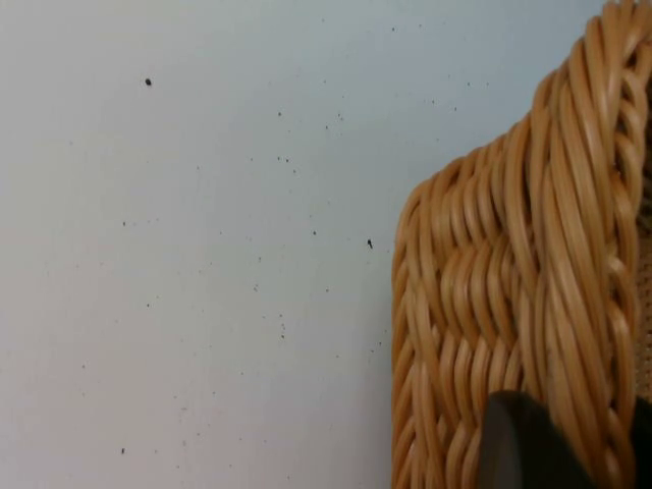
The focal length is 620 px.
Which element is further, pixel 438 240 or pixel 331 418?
pixel 331 418

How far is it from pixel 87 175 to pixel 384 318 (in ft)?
0.42

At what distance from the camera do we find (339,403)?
240 mm

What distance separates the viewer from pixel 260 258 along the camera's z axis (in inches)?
9.13

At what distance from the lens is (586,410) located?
0.353 feet

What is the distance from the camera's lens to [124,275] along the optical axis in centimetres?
20.2

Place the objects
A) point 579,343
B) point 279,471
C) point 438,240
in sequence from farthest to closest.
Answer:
point 279,471
point 438,240
point 579,343

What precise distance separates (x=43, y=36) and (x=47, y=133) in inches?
1.30

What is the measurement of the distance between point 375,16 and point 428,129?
0.205ft

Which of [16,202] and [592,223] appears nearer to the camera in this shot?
[592,223]

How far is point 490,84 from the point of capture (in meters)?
0.37

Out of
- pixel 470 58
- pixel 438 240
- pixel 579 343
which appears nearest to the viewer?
pixel 579 343

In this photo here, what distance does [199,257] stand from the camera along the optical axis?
0.713 feet

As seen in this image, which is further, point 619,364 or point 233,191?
point 233,191

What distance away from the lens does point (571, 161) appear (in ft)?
0.39

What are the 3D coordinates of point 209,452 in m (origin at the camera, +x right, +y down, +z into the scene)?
(-0.039, 0.064, 0.204)

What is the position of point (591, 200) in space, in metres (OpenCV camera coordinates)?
(0.048, -0.010, 0.115)

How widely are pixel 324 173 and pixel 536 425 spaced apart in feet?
0.59

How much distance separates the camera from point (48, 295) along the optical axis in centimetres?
18.6

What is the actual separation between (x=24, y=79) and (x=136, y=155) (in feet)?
0.13

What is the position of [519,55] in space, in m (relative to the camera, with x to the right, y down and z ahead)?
(0.119, -0.126, 0.397)

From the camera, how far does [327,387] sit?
238mm

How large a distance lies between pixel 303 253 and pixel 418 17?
0.555ft
